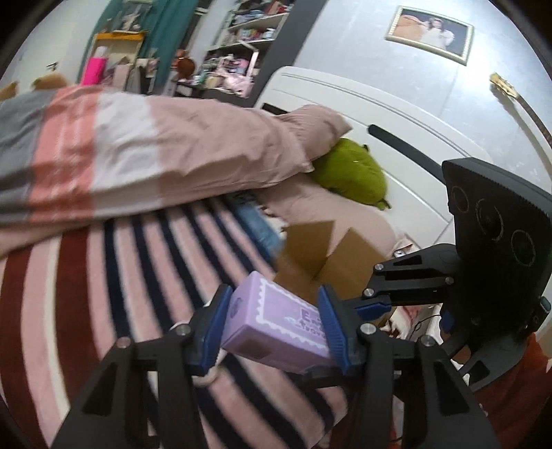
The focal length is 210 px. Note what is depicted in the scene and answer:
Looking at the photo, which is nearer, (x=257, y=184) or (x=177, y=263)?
(x=177, y=263)

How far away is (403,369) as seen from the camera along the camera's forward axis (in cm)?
6.4

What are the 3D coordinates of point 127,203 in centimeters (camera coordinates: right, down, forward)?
(-32.0, -6.5, 37.3)

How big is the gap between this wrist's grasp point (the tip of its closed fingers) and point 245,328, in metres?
0.053

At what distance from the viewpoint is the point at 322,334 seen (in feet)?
0.315

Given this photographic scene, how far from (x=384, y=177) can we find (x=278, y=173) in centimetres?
45.0

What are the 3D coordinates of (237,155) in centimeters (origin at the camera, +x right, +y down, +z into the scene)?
(-9.7, -20.2, 51.8)

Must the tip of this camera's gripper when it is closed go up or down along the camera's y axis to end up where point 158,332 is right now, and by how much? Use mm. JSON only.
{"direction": "down", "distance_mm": 112}

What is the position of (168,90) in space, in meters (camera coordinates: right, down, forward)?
(-1.341, -1.809, 1.968)

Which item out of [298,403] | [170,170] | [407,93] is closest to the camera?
[298,403]

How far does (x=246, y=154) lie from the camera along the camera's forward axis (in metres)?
0.535

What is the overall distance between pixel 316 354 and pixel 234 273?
0.352 meters

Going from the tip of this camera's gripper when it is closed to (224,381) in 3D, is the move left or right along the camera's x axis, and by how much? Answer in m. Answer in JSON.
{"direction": "left", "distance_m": 0.071}

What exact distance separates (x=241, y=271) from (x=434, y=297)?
36.5 cm

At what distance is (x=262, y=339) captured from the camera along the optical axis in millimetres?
80

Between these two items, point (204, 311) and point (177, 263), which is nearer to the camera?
point (204, 311)

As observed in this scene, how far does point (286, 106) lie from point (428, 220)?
103.9 centimetres

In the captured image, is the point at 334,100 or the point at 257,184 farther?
the point at 334,100

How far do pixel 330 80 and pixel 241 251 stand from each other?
42.97 inches

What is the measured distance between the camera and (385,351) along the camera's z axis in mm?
62

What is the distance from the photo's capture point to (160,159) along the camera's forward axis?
15.84 inches

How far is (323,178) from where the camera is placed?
0.781 m

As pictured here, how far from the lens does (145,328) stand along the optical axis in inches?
9.83

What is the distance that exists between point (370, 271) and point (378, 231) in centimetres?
31.4

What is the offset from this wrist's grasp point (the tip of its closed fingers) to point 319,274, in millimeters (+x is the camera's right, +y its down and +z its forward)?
(91, 49, 290)

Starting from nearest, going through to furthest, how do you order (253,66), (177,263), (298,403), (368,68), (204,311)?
1. (204,311)
2. (298,403)
3. (177,263)
4. (368,68)
5. (253,66)

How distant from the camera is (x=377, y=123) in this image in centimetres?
79.9
